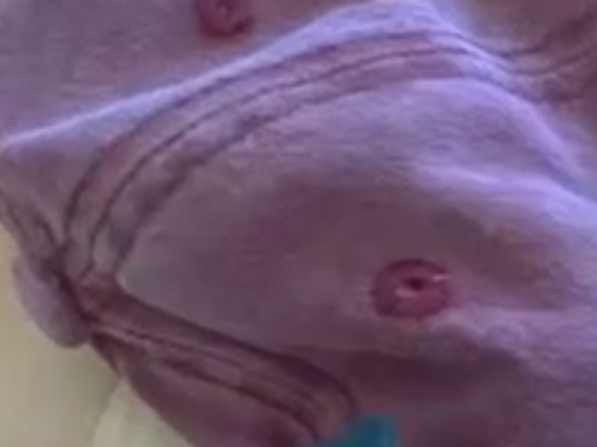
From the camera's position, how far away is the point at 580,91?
5.37 inches

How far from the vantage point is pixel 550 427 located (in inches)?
4.50

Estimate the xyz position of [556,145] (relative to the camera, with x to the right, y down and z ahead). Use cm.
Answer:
(3.6, -1.1, 13.1)

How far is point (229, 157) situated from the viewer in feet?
0.429

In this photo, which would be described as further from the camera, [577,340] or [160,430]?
[160,430]

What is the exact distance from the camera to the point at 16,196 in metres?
0.143

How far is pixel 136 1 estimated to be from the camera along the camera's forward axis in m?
0.154

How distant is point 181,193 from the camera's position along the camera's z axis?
0.131 meters

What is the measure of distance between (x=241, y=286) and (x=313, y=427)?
20mm

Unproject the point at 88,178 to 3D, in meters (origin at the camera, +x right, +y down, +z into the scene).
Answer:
(-0.028, -0.006, 0.136)

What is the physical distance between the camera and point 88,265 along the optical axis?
0.137m

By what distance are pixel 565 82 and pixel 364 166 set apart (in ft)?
0.112

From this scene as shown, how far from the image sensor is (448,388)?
118 millimetres

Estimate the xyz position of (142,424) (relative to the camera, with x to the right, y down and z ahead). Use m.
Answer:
(-0.028, 0.037, 0.181)

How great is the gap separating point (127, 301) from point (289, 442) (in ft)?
0.098

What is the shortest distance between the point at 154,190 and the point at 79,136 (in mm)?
15

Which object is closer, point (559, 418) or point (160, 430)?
point (559, 418)

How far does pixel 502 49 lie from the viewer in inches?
5.54

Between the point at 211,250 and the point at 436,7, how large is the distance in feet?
0.163

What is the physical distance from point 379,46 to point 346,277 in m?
0.034
